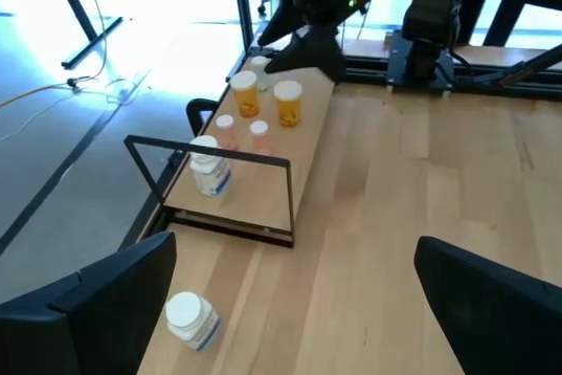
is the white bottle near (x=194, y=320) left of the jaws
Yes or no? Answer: yes
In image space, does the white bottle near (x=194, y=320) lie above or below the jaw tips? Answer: below
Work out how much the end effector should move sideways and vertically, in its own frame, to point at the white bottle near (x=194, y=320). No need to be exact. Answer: 9 cm left and 20 cm down
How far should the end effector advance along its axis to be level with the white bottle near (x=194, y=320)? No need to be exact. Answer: 19 cm
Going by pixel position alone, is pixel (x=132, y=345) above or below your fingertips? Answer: below
